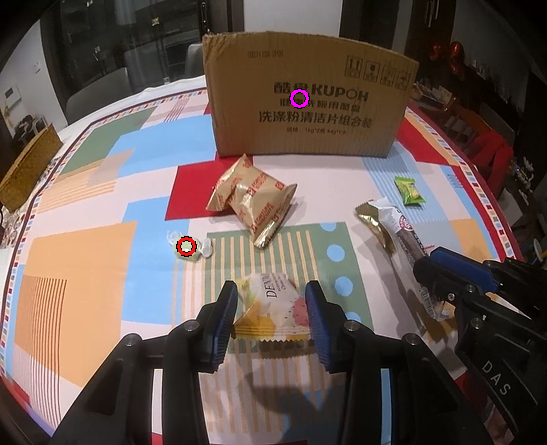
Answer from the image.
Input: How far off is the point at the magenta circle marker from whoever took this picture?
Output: Around 183 mm.
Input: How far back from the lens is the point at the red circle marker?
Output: Around 173 mm.
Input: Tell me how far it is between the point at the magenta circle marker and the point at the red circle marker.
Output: Around 183 mm.
